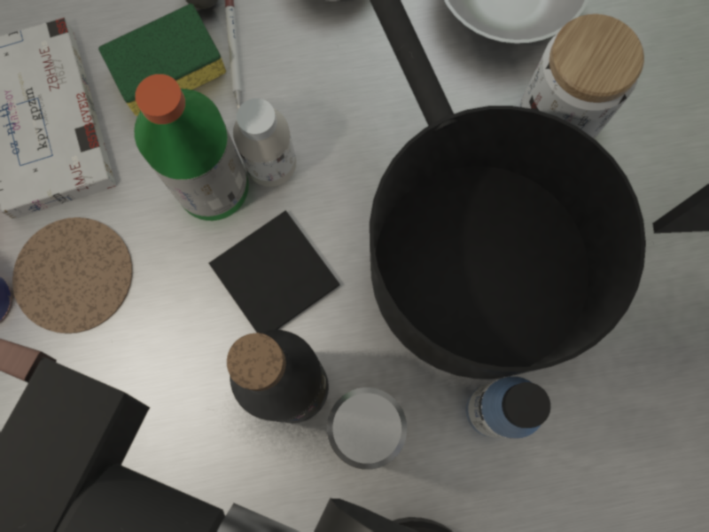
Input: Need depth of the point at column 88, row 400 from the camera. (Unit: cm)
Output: approx. 25 centimetres
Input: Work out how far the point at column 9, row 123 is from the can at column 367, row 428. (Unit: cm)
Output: approx. 43 centimetres
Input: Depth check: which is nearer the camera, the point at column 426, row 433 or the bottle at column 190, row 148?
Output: the bottle at column 190, row 148
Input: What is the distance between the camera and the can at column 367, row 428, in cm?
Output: approx. 46 centimetres
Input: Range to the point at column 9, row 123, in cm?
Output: approx. 64 centimetres
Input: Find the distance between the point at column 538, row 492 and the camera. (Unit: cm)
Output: approx. 58 centimetres
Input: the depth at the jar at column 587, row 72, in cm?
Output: approx. 54 centimetres
